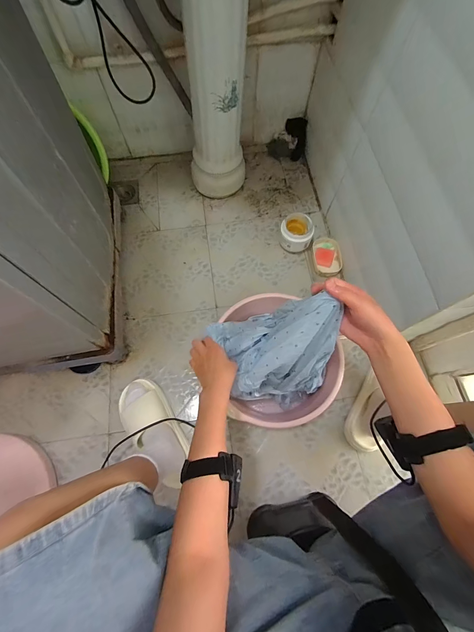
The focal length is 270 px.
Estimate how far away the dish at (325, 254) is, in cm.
86.1
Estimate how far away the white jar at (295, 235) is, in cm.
85.6
